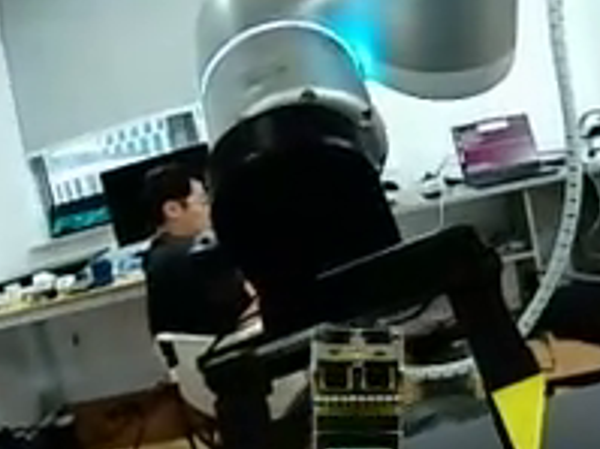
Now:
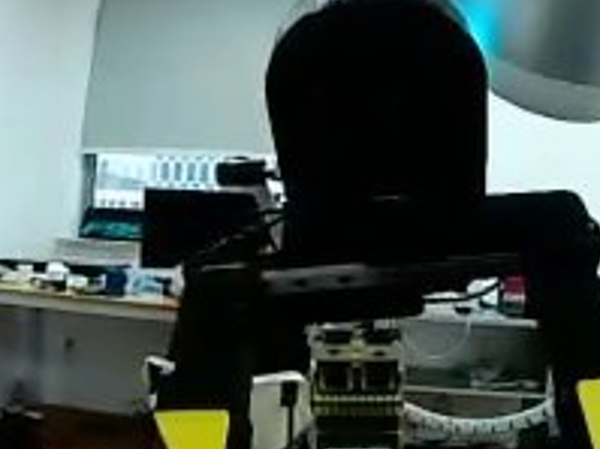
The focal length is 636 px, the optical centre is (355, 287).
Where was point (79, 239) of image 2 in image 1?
[53, 240]
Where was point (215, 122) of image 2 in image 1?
[151, 83]
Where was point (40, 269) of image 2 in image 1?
[27, 284]
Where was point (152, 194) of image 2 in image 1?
[108, 175]
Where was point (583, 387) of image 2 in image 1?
[498, 396]
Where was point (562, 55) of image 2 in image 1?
[441, 51]
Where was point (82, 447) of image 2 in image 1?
[121, 434]
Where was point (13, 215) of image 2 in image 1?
out of view
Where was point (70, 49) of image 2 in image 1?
out of view
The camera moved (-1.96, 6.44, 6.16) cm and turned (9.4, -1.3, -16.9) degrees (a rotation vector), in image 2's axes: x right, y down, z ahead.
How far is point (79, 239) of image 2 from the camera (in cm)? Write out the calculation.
In image 1: (53, 240)
Lens distortion: too large to triangulate
Depth ~ 314.8 cm
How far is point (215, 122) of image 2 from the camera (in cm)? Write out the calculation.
In image 1: (151, 83)
Lens distortion: too large to triangulate
Depth ~ 308.7 cm
